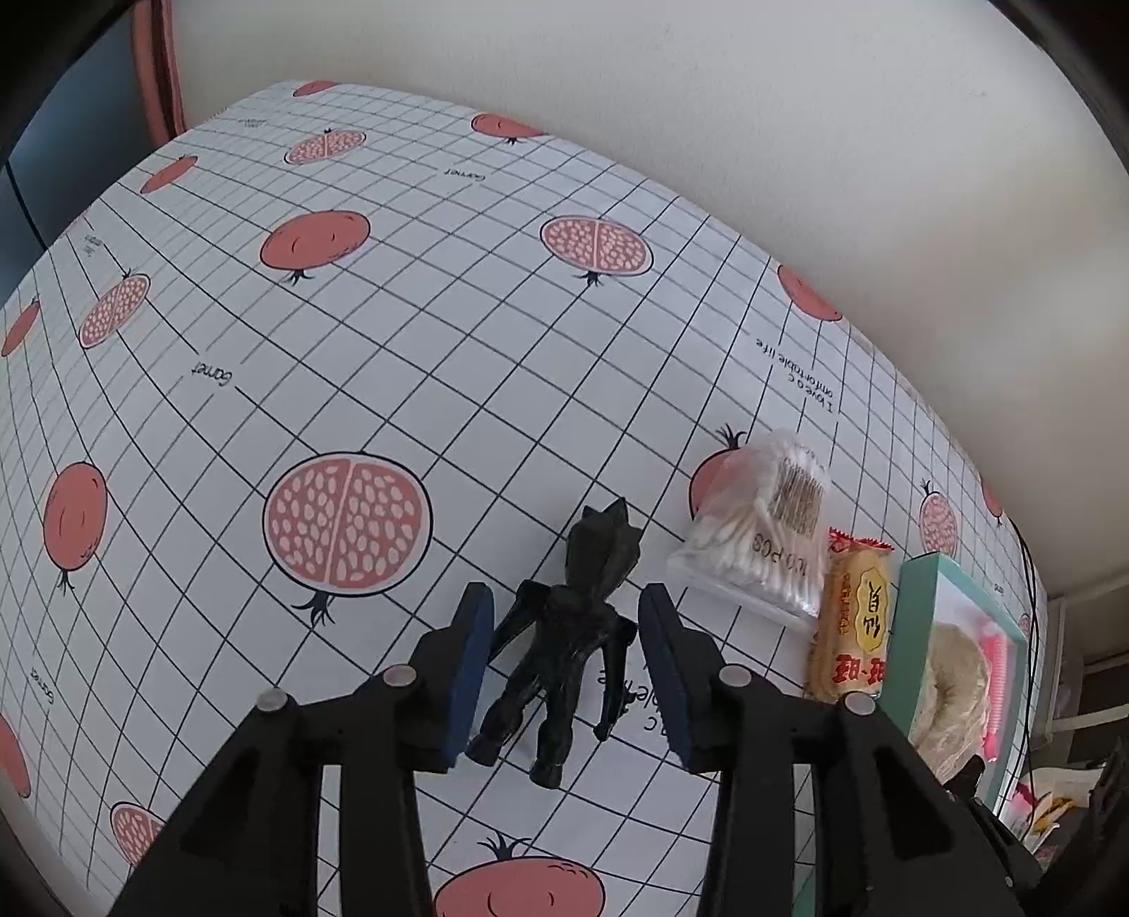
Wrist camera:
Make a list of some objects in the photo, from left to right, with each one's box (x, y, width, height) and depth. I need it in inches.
1. black action figure: [466, 498, 176, 291], 5.3 in
2. wrapped rice cracker: [807, 529, 86, 174], 6.2 in

